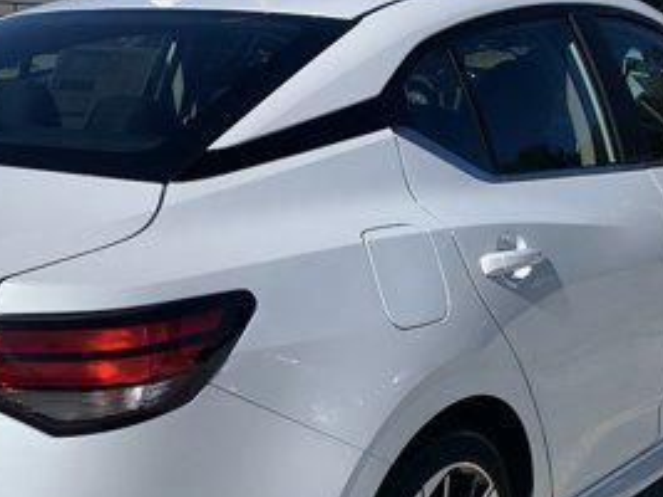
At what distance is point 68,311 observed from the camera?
6.56ft

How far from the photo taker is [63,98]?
2.95 meters

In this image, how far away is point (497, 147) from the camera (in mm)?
3083

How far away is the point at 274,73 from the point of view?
2.75 m

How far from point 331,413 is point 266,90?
2.38 feet

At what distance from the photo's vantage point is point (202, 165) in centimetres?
242

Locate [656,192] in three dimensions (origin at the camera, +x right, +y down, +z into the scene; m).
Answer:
(0.85, -0.14, 3.58)

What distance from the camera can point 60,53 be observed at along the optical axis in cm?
318

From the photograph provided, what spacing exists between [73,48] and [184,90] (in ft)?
1.82

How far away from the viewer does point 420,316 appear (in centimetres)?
255

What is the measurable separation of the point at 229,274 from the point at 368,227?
41cm

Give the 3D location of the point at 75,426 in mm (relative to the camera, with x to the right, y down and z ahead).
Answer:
(-399, 276, 1994)

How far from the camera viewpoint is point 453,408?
2672mm

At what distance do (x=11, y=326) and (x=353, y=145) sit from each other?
0.94 meters

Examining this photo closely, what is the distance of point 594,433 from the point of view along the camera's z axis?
3.28 m

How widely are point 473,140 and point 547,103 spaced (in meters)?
0.42

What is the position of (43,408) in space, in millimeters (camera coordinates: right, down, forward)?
(-449, 248, 1986)

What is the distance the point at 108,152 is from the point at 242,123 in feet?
0.88
